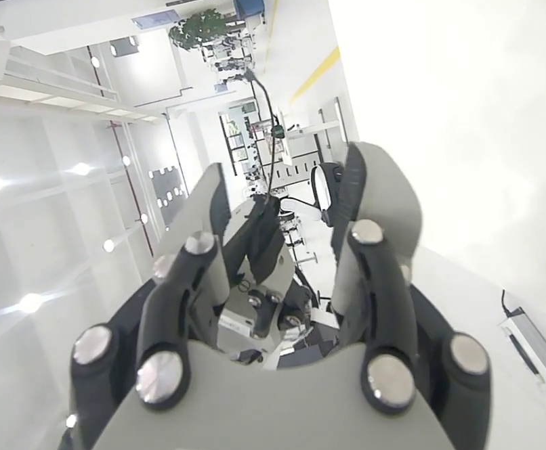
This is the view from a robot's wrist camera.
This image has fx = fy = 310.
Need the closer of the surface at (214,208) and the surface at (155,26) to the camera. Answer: the surface at (214,208)
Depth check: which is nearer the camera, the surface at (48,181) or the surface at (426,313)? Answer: the surface at (426,313)
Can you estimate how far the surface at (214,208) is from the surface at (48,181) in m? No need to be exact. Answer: around 6.7 m
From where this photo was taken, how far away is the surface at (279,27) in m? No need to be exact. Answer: around 3.8 m
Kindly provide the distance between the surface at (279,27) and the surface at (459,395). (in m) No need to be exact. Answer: around 4.7 m
